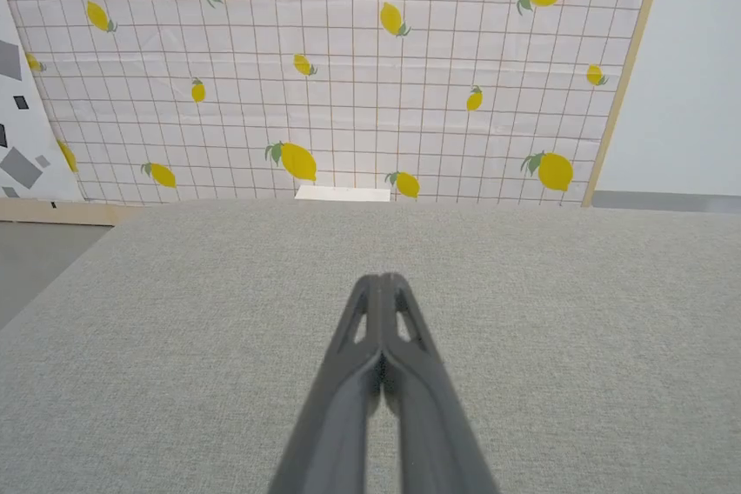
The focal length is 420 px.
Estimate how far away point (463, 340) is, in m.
0.298
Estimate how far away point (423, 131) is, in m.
0.941
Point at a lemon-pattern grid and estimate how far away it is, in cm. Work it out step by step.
Position in the image: (251, 78)
Edges: (38, 83), (622, 83)
Apparent size = 622 − 38 = 584 px
Physical size ≈ 126.9 cm
Distance from the camera = focal length × physical size ÷ apparent size = 420 × 126.9 ÷ 584 = 91.3 cm
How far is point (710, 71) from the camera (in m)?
0.993
